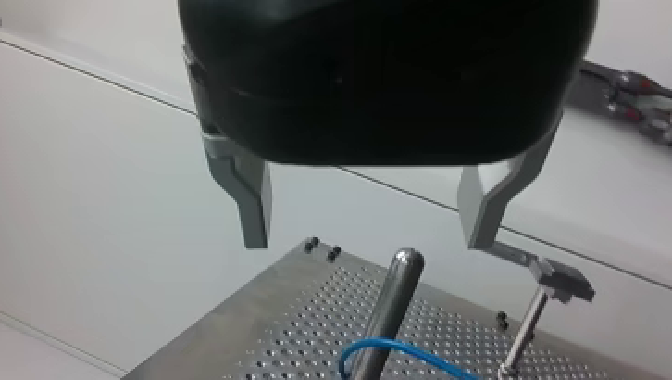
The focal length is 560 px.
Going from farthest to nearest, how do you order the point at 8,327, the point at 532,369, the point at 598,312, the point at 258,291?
the point at 8,327 > the point at 598,312 > the point at 532,369 > the point at 258,291

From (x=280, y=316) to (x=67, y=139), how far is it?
1028mm

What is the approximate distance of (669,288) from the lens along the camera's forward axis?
1042 millimetres

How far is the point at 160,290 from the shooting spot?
1.295 meters

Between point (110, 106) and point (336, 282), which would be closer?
point (336, 282)

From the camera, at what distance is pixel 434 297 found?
2.146 ft

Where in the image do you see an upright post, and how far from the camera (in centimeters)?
[385,325], 20.4 centimeters

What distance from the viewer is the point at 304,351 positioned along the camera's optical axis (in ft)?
1.417

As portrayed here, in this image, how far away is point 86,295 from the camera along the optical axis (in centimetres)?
134.1

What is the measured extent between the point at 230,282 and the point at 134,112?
435 millimetres

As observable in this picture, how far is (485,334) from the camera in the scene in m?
0.593

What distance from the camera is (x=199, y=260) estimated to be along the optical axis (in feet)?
4.140

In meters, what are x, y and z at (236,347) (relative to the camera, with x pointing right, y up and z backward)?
(-0.073, -0.115, -0.405)

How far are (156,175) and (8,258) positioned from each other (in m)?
0.471

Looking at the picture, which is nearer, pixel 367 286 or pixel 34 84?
pixel 367 286

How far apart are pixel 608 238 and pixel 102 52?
53.81 inches

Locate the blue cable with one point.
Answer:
(410,351)

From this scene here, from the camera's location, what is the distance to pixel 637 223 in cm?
127.3

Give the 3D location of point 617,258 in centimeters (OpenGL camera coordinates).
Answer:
(52.7, -12.9, -106.3)
